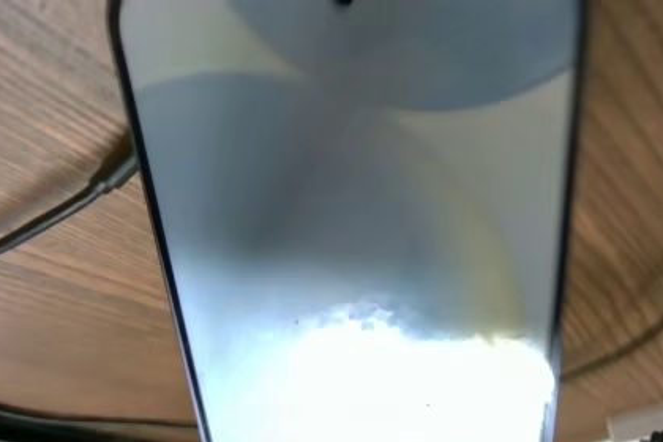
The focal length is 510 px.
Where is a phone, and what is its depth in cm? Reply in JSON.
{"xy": [355, 125], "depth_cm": 8.3}
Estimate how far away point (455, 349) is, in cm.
10.0
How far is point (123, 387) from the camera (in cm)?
30.9
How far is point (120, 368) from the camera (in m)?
0.288
